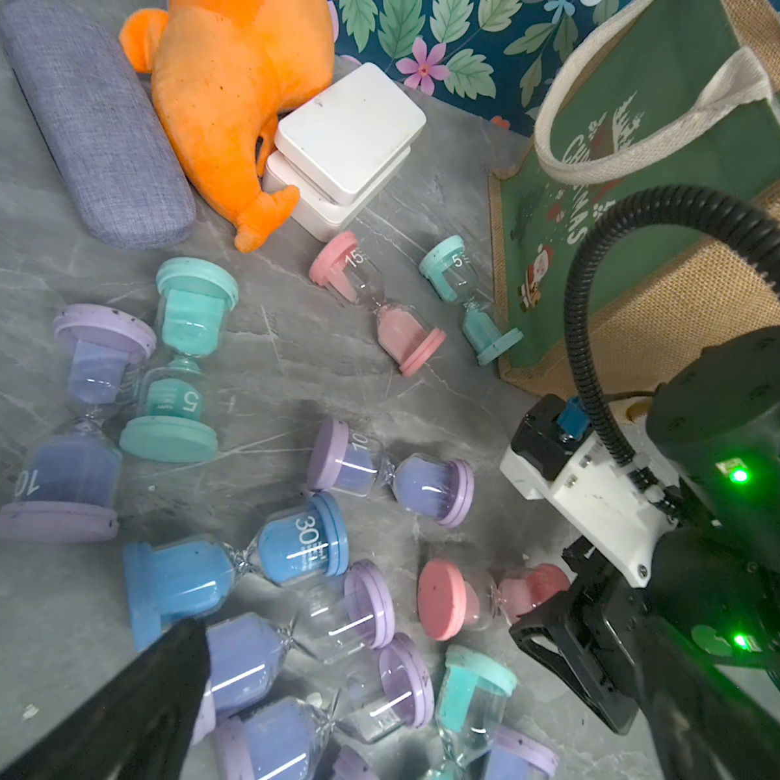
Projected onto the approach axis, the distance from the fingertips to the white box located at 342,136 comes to 30 cm.
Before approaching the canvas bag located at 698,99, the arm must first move 16 cm right and 12 cm up.
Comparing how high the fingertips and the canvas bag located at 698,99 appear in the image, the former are lower.
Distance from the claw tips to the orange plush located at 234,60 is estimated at 33 cm.
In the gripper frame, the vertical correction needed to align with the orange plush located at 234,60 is 14 cm up.
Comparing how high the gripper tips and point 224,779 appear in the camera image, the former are higher.
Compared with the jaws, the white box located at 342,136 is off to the left.
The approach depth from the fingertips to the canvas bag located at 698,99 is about 24 cm.
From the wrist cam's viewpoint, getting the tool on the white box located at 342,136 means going up.
